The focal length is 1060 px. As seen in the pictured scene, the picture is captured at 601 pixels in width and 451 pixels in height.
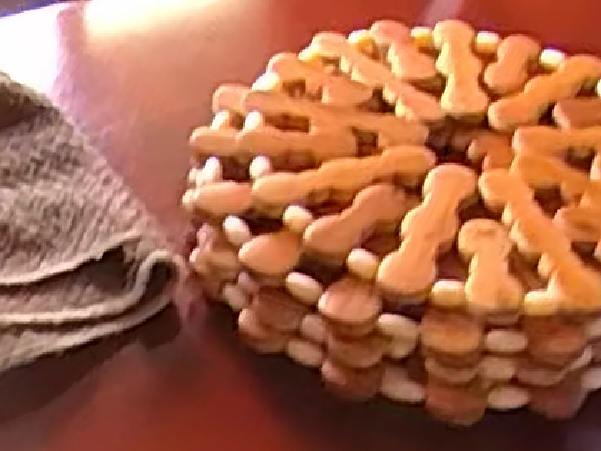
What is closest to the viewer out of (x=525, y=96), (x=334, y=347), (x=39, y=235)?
(x=334, y=347)

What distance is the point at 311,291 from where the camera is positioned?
1.092 feet

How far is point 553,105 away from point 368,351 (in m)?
0.135

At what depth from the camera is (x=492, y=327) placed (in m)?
0.323

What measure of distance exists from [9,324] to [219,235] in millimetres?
75

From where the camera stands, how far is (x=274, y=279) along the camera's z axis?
33.5cm

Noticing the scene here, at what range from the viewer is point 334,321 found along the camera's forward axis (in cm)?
32.5

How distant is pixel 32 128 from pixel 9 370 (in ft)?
0.396

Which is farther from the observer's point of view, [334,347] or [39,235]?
[39,235]

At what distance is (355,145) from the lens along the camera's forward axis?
0.380 metres

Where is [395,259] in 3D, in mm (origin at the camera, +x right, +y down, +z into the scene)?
(29, 11, 336)

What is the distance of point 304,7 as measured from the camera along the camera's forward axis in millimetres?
575

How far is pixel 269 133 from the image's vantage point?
37.7cm

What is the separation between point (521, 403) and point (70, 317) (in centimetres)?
14.0

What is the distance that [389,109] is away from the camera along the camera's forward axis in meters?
0.399

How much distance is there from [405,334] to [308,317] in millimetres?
30

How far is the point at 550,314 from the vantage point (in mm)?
327

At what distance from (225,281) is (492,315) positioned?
3.32 inches

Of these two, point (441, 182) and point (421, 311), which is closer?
point (421, 311)

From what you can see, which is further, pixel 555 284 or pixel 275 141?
pixel 275 141

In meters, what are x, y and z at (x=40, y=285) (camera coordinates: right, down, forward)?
(-0.084, 0.020, 0.340)

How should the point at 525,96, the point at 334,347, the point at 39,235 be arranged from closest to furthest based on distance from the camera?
1. the point at 334,347
2. the point at 39,235
3. the point at 525,96

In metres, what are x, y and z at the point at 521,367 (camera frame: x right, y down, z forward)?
(0.065, 0.042, 0.323)
